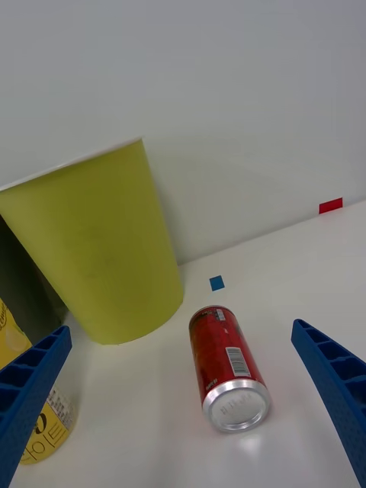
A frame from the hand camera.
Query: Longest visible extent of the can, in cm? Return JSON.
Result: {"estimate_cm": 11.1}
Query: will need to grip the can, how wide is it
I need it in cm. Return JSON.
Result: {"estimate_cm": 5.0}
